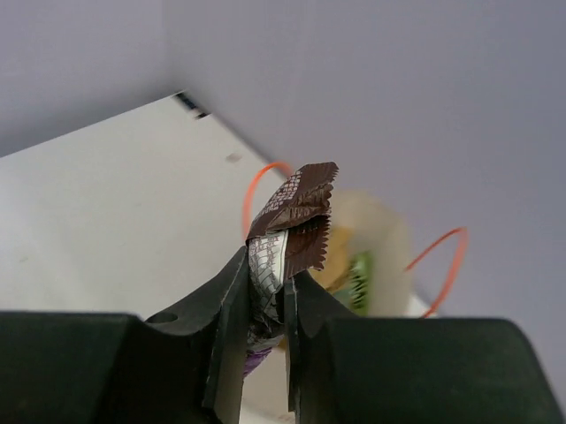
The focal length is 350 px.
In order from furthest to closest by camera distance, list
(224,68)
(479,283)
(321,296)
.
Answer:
(224,68) → (479,283) → (321,296)

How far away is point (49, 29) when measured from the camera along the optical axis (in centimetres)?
63.6

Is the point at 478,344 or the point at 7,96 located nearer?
the point at 478,344

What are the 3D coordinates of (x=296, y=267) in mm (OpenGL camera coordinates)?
(4, -16, -110)

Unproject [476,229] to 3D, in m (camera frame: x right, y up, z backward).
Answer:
(0.289, -0.018, -0.514)

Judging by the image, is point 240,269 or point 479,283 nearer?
point 240,269

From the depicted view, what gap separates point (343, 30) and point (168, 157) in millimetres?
440

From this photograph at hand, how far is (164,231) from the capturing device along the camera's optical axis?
643mm

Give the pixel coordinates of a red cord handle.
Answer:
(455,268)

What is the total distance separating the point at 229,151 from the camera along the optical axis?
78.8 centimetres

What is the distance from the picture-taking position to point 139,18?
73.4 cm

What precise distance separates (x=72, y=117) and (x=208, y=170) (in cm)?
34.5

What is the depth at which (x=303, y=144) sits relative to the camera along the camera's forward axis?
2.327 ft

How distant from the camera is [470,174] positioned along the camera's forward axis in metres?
0.480

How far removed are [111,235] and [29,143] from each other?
33.5 centimetres

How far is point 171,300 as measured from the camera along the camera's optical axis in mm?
570

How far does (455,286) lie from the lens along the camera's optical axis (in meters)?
0.600

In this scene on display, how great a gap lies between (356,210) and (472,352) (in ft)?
1.327
